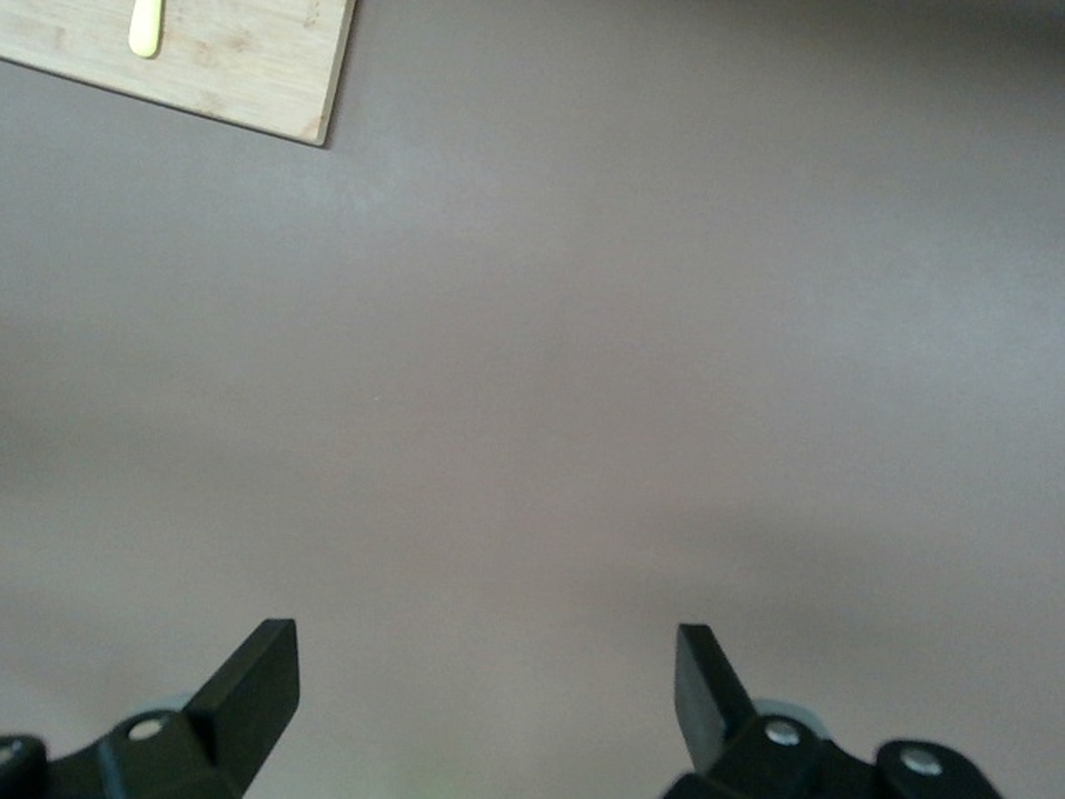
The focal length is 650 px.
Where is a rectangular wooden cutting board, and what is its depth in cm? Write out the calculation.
Pixel: (245, 62)
Edge pixels: (50, 72), (338, 72)
Size in pixels = 338 - 50 = 288 px
True size ≈ 25.4 cm
Depth = focal length * true size / size in pixels = 650 * 25.4 / 288 = 57.3 cm
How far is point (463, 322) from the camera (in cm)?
57.8
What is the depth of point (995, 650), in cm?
58.9
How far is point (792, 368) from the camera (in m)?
0.568
